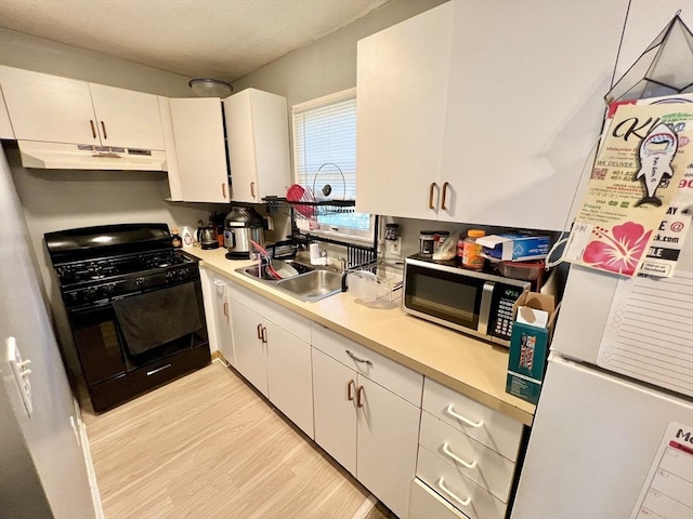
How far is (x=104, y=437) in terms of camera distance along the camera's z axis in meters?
1.74

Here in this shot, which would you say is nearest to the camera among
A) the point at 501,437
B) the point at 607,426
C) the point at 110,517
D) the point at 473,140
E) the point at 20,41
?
the point at 607,426

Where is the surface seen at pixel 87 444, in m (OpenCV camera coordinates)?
(-1.54, 1.10, 1.68)

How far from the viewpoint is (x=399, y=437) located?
1.12 metres

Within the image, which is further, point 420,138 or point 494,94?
point 420,138

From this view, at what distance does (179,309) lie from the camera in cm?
204

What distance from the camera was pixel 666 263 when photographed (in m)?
0.49

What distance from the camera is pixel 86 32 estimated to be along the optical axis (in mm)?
1783

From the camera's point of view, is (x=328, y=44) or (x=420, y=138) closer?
(x=420, y=138)

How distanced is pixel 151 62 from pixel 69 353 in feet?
7.73

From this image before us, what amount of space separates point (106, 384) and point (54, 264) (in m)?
0.89

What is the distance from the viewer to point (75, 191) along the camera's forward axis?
7.00 feet

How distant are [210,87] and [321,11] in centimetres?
107

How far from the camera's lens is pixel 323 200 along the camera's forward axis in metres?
1.86

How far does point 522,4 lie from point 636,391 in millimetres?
1056

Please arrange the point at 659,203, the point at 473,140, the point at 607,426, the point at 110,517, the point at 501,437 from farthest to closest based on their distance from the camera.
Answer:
the point at 110,517 > the point at 473,140 > the point at 501,437 > the point at 607,426 > the point at 659,203

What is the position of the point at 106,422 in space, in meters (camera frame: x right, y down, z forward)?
(-1.57, 1.07, 1.85)

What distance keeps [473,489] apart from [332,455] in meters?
0.79

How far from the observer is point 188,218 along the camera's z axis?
2.74m

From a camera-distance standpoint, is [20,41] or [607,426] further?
[20,41]

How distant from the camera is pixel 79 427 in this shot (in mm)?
1701

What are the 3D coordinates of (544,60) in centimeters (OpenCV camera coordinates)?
(58, -59, 83)

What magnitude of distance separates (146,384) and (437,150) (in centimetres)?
242
